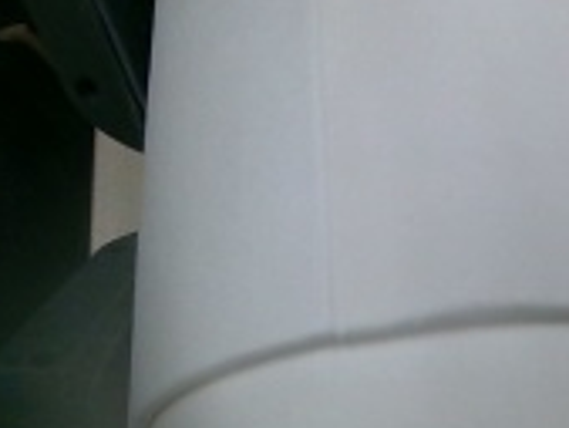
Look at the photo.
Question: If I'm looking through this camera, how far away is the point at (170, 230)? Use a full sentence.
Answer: The camera sees the point at (170, 230) at a depth of 0.064 m.

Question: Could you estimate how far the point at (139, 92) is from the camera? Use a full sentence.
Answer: The z-distance from the camera to the point at (139, 92) is 0.098 m.

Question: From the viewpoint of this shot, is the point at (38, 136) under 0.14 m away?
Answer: No

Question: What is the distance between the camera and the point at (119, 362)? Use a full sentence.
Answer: The z-distance from the camera to the point at (119, 362) is 0.071 m.

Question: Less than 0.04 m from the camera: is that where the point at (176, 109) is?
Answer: No

